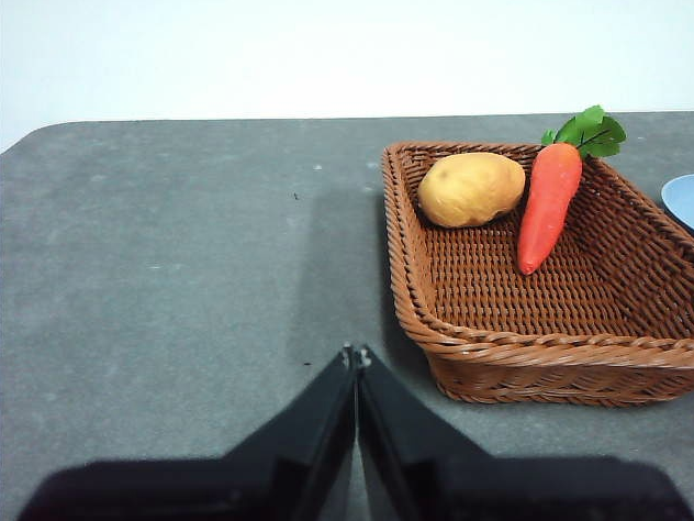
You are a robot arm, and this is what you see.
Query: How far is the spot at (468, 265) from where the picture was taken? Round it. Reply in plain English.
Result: Maybe 39 centimetres.
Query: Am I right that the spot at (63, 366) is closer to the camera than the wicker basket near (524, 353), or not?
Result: No.
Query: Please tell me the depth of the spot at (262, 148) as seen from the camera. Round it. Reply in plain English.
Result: Its depth is about 61 centimetres.
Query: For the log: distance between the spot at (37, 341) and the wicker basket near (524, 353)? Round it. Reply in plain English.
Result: ~29 centimetres
